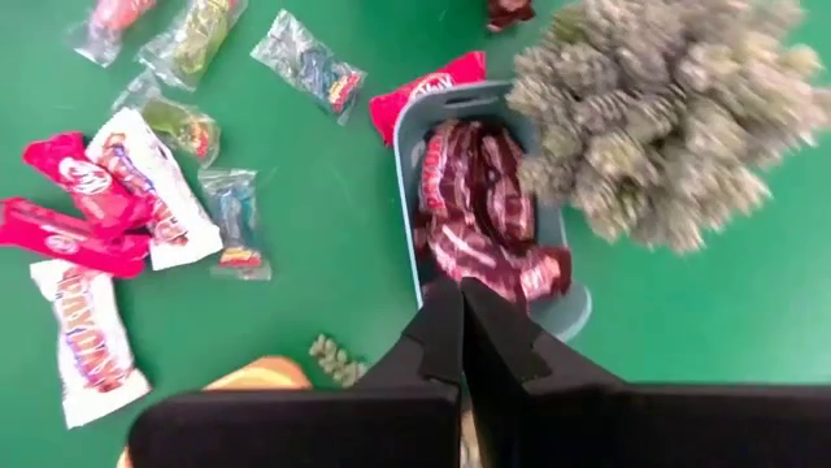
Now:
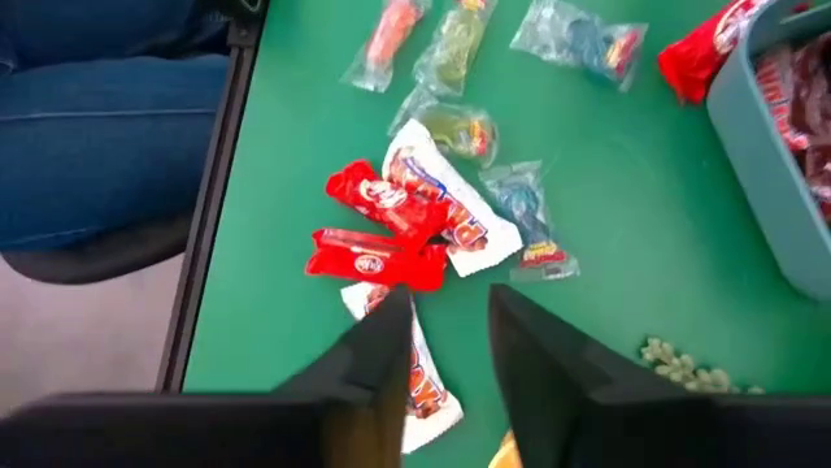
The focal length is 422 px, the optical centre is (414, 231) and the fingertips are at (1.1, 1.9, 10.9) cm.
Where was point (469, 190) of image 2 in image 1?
[179, 188]
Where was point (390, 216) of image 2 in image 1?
[86, 202]
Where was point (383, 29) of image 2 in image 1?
[111, 1]
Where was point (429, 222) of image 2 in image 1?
[127, 215]
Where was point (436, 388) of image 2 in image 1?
[119, 367]
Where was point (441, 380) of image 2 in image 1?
[131, 360]
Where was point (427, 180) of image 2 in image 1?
[135, 172]
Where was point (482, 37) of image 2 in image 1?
[225, 37]
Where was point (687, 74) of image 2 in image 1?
[389, 125]
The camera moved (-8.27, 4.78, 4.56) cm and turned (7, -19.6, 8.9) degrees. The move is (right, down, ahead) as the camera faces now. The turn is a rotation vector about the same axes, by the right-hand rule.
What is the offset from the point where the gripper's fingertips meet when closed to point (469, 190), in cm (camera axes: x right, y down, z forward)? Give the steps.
Same point in image 1: (179, 188)
Lens distortion: small
With the camera's turn undone = (179, 188) rotated by (-7, 19.6, -8.9) degrees = (344, 264)
Parallax in x = 344 - 469 = -125 px
Pixels from centre = 344 - 414 = -70 px
Depth = (focal length × move right - pixels from centre × move ahead) / parallax = (422 × (-8.27) - (-70) × 4.56) / (-125) = (-3489.94 - (-319.2)) / (-125) = -3170.74 / (-125) = 25.4 cm
Right of the camera = (x - centre x) × depth / focal length = (469 - 414) × 25.4 / 422 = 3.3 cm
Down from the camera = (y - centre y) × depth / focal length = (190 - 231) × 25.4 / 422 = -2.5 cm
From the fingertips = (right, down, depth) - fingertips = (3.3, -2.5, 25.4) - (1.1, 1.9, 10.9) = (2.2, -4.4, 14.5) cm
If I closed now, would that point be between the fingertips? no
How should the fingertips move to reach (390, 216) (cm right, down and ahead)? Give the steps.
Same point in image 1: (86, 202)
Lens distortion: small
With the camera's turn undone = (86, 202) rotated by (-7, 19.6, -8.9) degrees = (277, 287)
Parallax in x = 277 - 390 = -113 px
Pixels from centre = 277 - 414 = -137 px
Depth = (focal length × move right - pixels from centre × move ahead) / parallax = (422 × (-8.27) - (-137) × 4.56) / (-113) = (-3489.94 - (-624.72)) / (-113) = -2865.22 / (-113) = 25.4 cm
Right of the camera = (x - centre x) × depth / focal length = (390 - 414) × 25.4 / 422 = -1.4 cm
Down from the camera = (y - centre y) × depth / focal length = (216 - 231) × 25.4 / 422 = -0.9 cm
From the fingertips = (right, down, depth) - fingertips = (-1.4, -0.9, 25.4) - (1.1, 1.9, 10.9) = (-2.5, -2.8, 14.5) cm
If I closed now, would that point be between the fingertips? no
